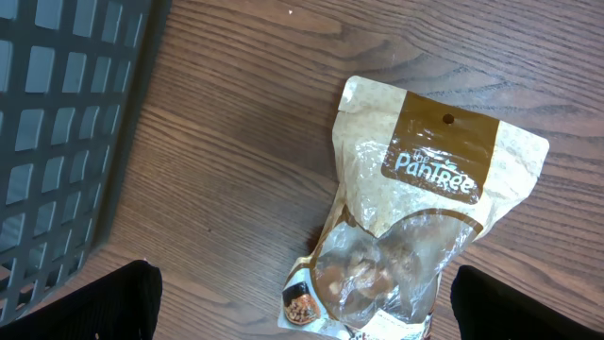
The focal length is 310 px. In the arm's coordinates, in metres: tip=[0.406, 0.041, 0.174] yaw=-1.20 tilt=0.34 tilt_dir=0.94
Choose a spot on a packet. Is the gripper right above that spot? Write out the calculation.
Packet: at (439, 165)
Where the gripper would land: (338, 178)
Error right in the picture ≈ 0.072 m
Error up in the picture ≈ 0.018 m
Picture right, in the arm's axes = (cos(yaw), sin(yaw)) = (cos(-1.20), sin(-1.20)) = (0.362, -0.932)
Picture up, in the arm's axes = (-sin(yaw), cos(yaw)) = (0.932, 0.362)
Move = error right × picture right + error up × picture up = 0.072 × (0.362, -0.932) + 0.018 × (0.932, 0.362) = (0.043, -0.061) m
New position = tip + move = (0.406, 0.041) + (0.043, -0.061) = (0.449, -0.020) m
Length of the move = √(0.043² + (-0.061)²) = 0.075 m
Lined up (within 0.02 m)? 0.075 ≥ 0.02, so no
